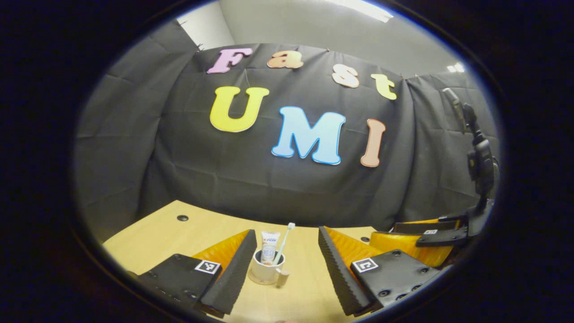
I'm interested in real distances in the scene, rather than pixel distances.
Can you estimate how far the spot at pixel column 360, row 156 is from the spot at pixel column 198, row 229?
Estimated: 102.1 cm.

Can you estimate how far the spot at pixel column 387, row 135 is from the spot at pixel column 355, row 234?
Estimated: 79.8 cm.

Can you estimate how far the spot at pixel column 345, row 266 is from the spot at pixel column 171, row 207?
Estimated: 86.9 cm.

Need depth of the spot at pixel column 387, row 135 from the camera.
The camera is 84.6 cm from the spot at pixel column 387, row 135.

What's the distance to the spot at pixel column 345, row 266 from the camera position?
Roughly 6.7 cm.

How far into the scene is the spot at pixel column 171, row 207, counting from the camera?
57.0 cm or so.

